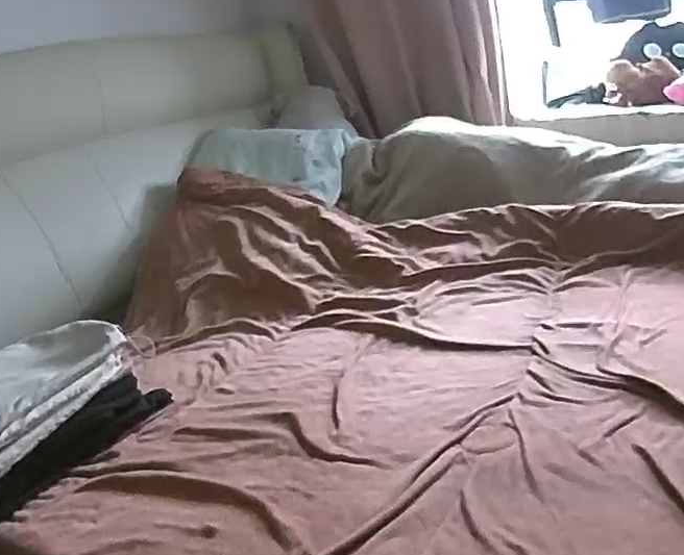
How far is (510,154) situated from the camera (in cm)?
134.4

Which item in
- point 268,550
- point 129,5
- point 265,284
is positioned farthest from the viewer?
point 129,5

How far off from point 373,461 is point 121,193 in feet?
3.426

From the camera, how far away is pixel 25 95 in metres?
1.268

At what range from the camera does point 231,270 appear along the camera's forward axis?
1.201 m

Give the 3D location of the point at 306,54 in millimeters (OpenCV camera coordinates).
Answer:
(-113, -723, 2027)

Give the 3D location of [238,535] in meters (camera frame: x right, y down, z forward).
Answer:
(-0.086, 0.209, 0.502)

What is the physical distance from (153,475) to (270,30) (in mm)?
1717

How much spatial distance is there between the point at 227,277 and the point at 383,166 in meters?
0.503

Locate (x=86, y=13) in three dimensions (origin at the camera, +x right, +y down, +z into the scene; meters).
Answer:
(-0.659, -0.731, 1.552)

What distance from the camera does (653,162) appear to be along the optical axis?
3.778 feet

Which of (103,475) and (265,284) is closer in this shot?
(103,475)

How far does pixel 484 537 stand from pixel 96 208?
1144 millimetres

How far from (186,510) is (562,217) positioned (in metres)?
0.839

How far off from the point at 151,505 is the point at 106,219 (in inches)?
35.94

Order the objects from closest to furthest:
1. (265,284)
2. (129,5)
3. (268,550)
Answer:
1. (268,550)
2. (265,284)
3. (129,5)

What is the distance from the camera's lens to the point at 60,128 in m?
1.342

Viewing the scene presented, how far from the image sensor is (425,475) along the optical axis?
1.752 ft

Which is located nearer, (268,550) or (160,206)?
(268,550)

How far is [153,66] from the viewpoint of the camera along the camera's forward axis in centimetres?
163.6

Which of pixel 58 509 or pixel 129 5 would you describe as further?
pixel 129 5

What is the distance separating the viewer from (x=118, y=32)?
165.6cm

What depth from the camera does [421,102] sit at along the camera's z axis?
190.7 centimetres
